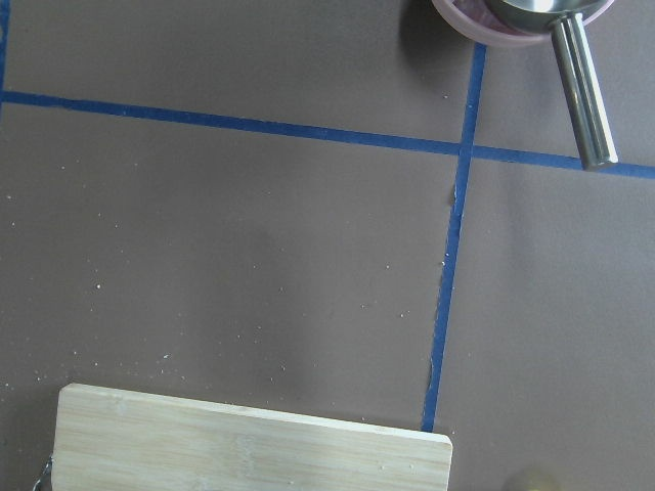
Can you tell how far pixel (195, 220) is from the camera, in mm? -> 402 mm
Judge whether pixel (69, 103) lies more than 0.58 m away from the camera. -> no
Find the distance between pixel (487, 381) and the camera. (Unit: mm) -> 401 mm
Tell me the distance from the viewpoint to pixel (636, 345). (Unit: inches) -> 16 in
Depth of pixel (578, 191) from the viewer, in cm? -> 39 cm
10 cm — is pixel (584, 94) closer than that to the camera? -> no
